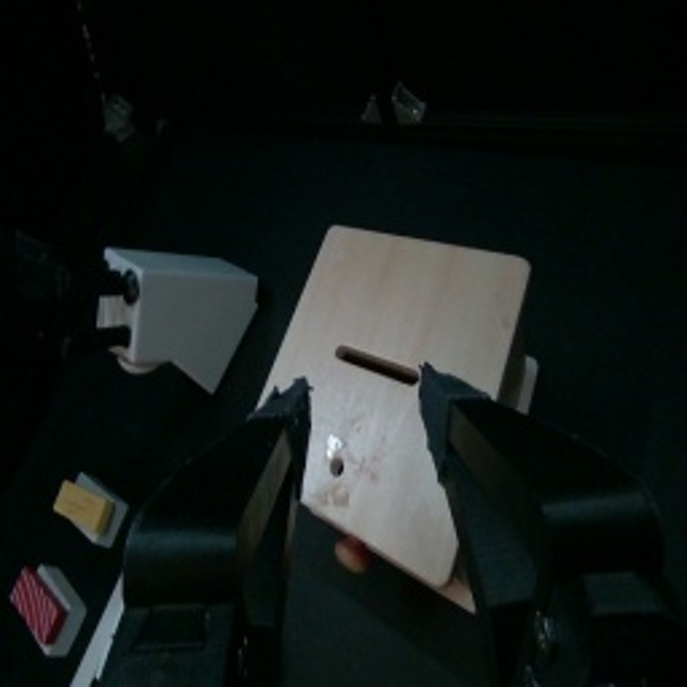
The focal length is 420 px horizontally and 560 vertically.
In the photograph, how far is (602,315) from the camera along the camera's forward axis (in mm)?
321

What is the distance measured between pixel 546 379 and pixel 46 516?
22.11 inches

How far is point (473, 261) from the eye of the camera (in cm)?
26.4

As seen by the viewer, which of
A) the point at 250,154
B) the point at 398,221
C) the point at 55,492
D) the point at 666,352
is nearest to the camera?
the point at 666,352

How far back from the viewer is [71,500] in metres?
0.446

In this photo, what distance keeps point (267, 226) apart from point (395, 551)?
0.386 metres

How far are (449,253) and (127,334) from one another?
295mm

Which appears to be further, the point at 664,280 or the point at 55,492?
the point at 55,492

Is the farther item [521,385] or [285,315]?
[285,315]

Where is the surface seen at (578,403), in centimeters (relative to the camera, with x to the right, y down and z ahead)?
(17.2, 3.2, 30.6)

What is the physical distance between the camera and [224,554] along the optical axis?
2.80 inches

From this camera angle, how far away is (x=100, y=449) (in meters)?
0.508

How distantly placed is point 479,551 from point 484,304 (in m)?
0.162

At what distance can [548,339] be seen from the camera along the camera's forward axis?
1.089 ft

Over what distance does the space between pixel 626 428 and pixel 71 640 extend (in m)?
0.512

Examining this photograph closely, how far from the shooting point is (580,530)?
0.071 meters

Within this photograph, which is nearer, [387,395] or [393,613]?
[387,395]

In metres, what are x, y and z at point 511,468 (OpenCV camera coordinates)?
(0.033, 0.018, 0.083)

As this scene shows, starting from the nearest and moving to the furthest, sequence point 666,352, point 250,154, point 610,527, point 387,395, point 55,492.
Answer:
point 610,527
point 387,395
point 666,352
point 55,492
point 250,154

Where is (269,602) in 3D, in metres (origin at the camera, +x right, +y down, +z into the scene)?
(-0.018, 0.048, 0.103)

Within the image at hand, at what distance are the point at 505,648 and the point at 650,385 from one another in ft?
0.862

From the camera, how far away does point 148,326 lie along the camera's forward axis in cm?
39.0

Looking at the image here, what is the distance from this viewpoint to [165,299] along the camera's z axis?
395 mm
